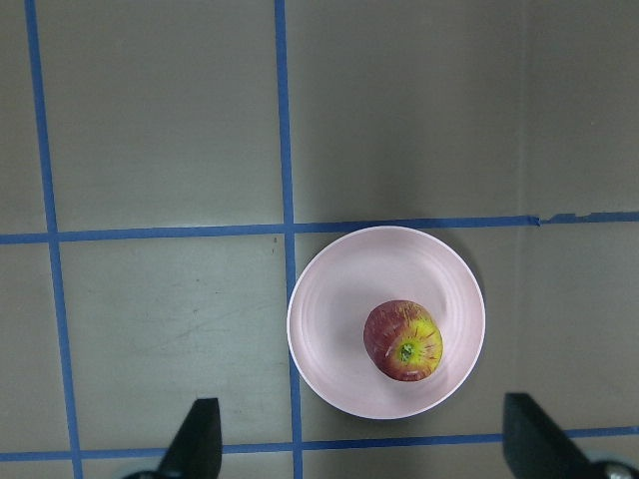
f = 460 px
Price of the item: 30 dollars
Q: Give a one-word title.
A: Apple
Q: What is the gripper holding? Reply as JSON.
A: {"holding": null}
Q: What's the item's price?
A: 30 dollars
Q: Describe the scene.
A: A red and yellow apple sits on a round, pale pink plate. The plate rests on a grey surface marked with a grid of blue lines. Two dark gripper fingers show at the bottom edge of the photo.
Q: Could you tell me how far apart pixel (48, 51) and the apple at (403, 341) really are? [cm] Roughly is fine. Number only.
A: 43
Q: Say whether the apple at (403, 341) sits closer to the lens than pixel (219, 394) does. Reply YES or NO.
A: YES
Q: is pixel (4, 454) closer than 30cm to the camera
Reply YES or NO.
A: NO
